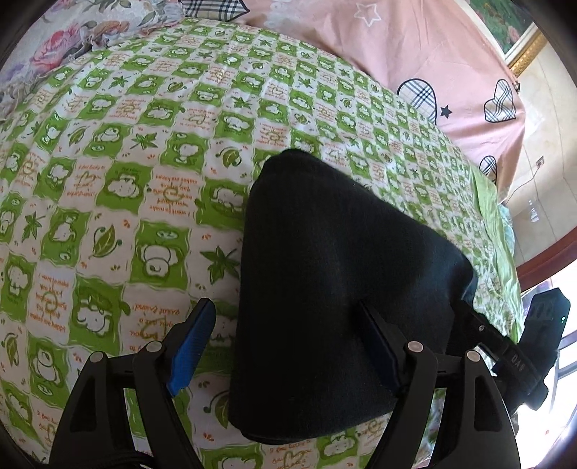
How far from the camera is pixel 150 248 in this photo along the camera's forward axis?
0.13 meters

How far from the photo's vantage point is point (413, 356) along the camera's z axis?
0.208 ft

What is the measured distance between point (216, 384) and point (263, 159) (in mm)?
193

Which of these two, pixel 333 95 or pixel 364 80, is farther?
pixel 364 80

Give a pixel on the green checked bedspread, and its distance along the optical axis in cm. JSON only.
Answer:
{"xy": [144, 162], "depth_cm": 15.2}

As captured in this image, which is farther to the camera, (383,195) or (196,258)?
(383,195)

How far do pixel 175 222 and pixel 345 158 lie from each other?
0.720 ft

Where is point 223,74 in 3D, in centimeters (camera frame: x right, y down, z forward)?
(-8.1, -22.5, 22.9)

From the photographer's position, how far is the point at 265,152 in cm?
21.1

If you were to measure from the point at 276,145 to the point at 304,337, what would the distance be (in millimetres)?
192

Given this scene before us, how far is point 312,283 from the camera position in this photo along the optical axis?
109 millimetres

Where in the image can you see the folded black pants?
(343, 271)

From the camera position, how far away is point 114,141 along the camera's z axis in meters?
0.14

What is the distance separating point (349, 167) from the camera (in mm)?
261

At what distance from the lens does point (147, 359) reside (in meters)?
0.06

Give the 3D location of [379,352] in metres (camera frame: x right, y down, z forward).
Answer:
(0.040, 0.046, 0.079)

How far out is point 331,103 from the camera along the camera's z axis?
30.7 cm

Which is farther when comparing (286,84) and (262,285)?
(286,84)

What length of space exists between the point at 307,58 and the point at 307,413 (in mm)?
485
